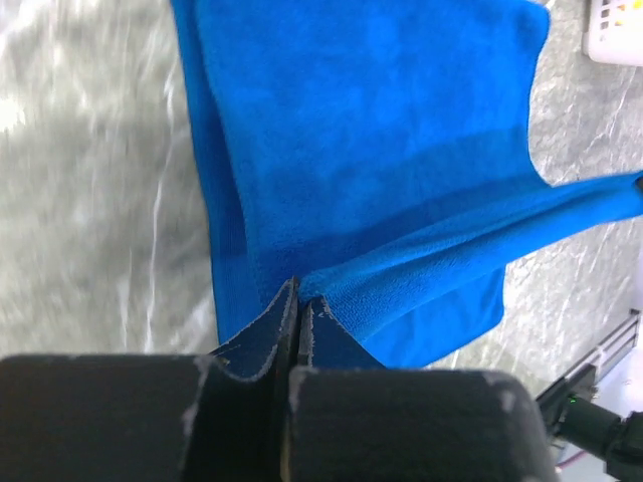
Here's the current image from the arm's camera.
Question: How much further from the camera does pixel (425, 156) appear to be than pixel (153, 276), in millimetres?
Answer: 92 mm.

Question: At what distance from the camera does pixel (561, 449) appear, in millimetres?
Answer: 568 mm.

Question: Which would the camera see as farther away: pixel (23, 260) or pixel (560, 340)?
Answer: Pixel (560, 340).

